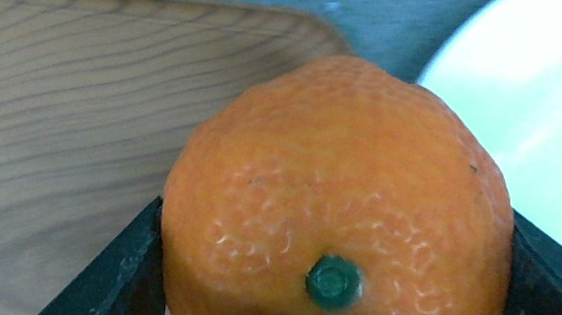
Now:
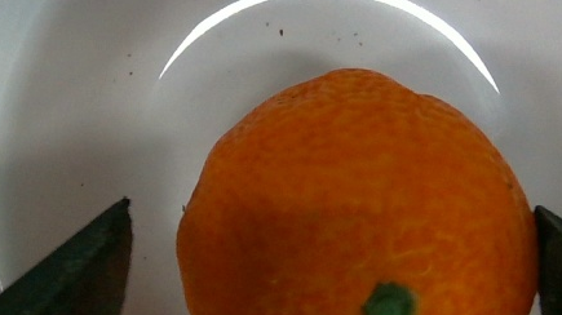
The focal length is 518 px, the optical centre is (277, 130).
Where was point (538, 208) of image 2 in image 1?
on the gripper
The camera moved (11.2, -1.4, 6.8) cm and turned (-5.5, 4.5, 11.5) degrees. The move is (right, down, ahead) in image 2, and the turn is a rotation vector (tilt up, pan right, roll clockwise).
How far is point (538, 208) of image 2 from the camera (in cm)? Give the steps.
Match in image 1: it moves with the camera, so can't triangulate
Depth by eye ≈ 10.0 cm
